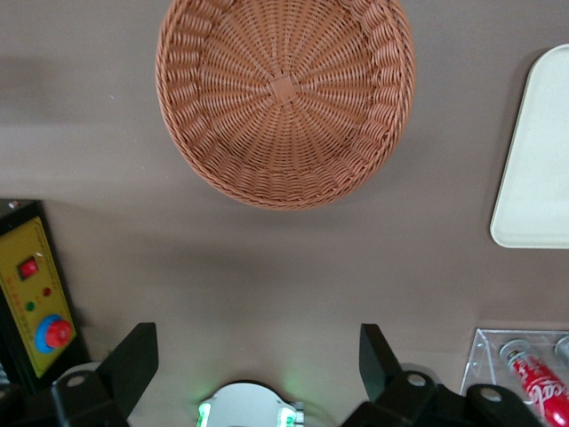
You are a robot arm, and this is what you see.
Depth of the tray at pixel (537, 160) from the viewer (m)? Approx. 0.456 m.
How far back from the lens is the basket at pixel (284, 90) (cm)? Approx. 43.6 cm.
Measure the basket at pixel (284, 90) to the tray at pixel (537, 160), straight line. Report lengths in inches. Approx. 13.7 in.
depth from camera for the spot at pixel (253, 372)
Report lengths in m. Approx. 0.644 m.
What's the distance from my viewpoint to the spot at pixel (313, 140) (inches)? Approx. 18.0 in.
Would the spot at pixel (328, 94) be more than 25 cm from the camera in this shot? Yes.
